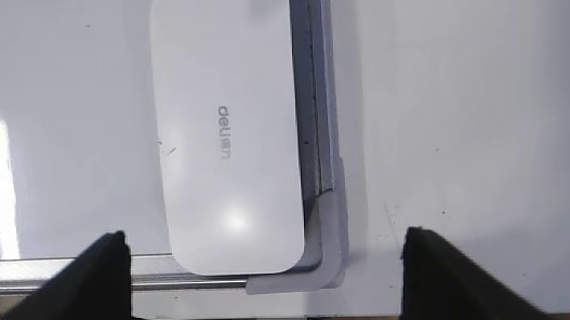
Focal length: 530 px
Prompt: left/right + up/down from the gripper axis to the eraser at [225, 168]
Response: 0.014 m to the left; 0.025 m down

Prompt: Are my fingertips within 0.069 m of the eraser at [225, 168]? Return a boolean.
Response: False

